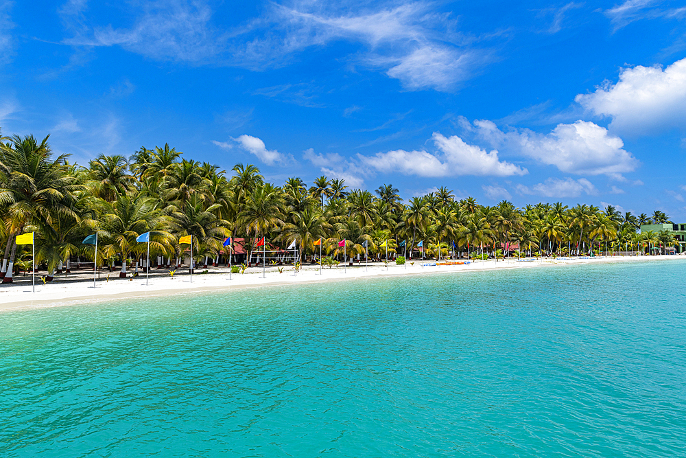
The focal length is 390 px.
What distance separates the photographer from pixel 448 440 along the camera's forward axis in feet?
24.1

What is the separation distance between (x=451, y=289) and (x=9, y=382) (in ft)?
91.5

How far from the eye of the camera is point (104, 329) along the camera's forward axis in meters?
15.8

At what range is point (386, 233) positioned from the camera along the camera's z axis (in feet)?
229

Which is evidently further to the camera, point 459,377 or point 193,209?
point 193,209

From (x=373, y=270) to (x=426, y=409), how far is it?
4122cm

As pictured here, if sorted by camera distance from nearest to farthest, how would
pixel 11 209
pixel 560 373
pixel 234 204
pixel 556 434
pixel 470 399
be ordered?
pixel 556 434 → pixel 470 399 → pixel 560 373 → pixel 11 209 → pixel 234 204

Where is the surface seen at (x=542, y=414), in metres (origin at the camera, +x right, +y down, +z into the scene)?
(4.32, 4.00, 8.38)

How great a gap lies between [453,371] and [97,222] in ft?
94.1

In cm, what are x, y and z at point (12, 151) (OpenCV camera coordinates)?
(-2274, -533, 2664)

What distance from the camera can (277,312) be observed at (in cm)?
2034

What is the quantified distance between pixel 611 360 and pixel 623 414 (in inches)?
168

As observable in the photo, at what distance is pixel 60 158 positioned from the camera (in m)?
28.8

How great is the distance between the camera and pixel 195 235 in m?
41.1

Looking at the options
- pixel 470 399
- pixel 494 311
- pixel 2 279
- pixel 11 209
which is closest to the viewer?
pixel 470 399

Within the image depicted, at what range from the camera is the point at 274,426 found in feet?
26.0

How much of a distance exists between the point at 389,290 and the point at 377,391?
2078cm

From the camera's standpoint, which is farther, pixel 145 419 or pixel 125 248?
pixel 125 248

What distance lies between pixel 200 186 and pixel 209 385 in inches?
1691

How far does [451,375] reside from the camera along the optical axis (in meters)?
10.7

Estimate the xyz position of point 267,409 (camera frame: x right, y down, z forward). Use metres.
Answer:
(-1.68, 4.04, 8.69)

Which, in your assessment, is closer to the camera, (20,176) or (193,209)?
(20,176)

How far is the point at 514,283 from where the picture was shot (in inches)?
1474
